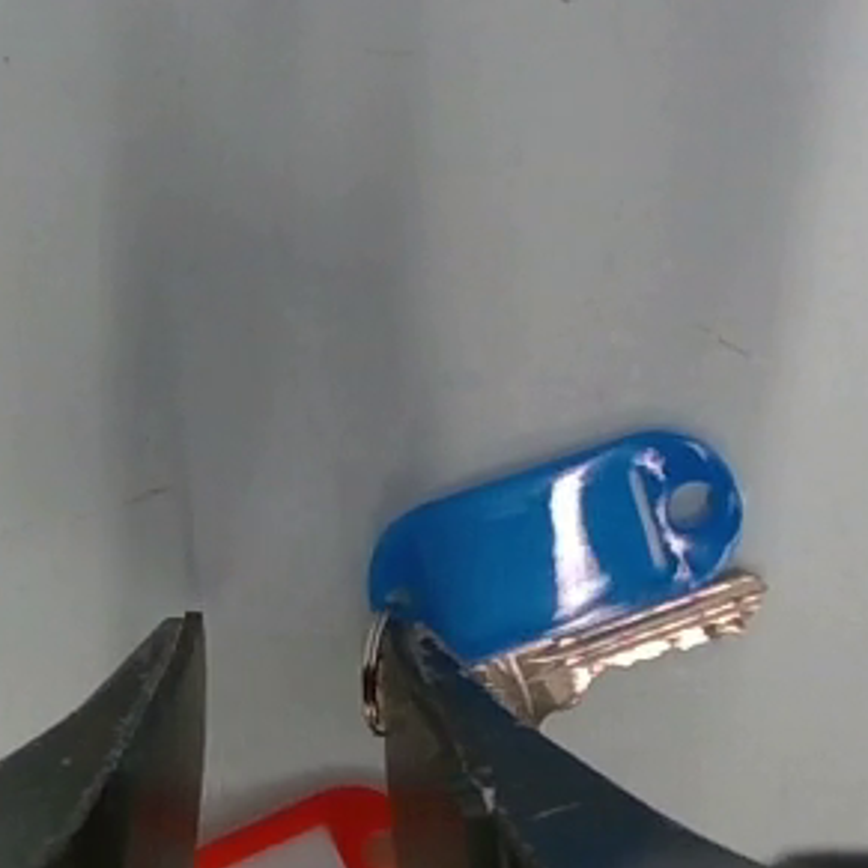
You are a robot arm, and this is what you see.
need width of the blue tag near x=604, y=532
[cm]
2.2 centimetres

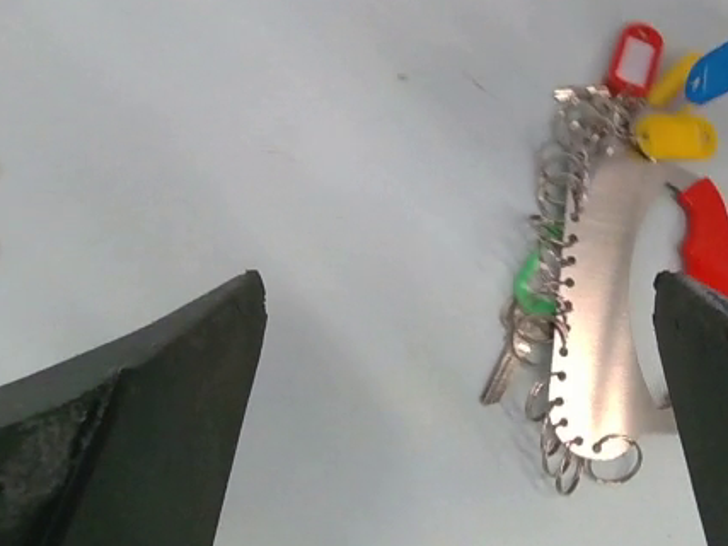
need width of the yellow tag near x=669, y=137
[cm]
2.3 centimetres

